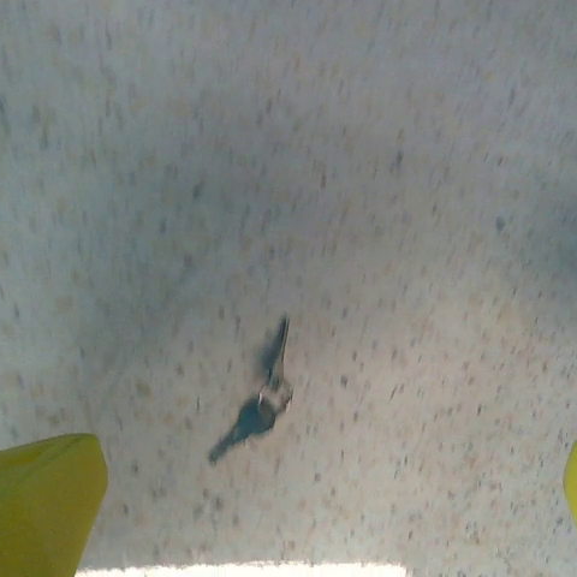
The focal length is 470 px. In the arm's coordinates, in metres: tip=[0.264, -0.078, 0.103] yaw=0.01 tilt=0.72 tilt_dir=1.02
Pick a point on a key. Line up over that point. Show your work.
Key: pixel (260, 400)
Spot straight below the gripper: (230, 404)
Offset right in the image ≈ 0.011 m
Offset up in the image ≈ 0.002 m
Image right, in the arm's axes = (cos(yaw), sin(yaw)) = (cos(0.01), sin(0.01)) = (1.000, 0.010)
Image up, in the arm's axes = (-sin(yaw), cos(yaw)) = (-0.010, 1.000)
Move = offset right × image right + offset up × image up = 0.011 × (1.000, 0.010) + 0.002 × (-0.010, 1.000) = (0.011, 0.002) m
New position = tip + move = (0.264, -0.078) + (0.011, 0.002) = (0.275, -0.076) m
Distance to move = √(0.011² + 0.002²) = 0.011 m
Lined up to begin with (within 0.02 m)? 0.011 < 0.02, so yes
